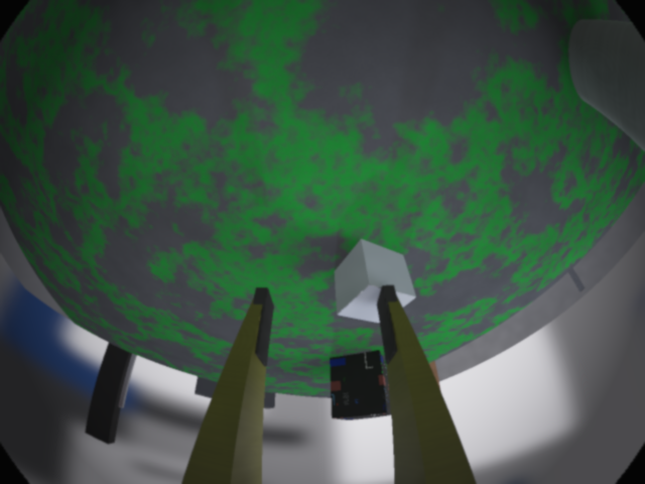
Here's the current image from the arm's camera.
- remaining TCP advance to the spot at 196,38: 0.03 m
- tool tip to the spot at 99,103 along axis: 0.03 m
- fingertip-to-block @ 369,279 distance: 0.03 m
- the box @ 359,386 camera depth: 0.28 m
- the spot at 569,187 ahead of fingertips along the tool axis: 0.04 m
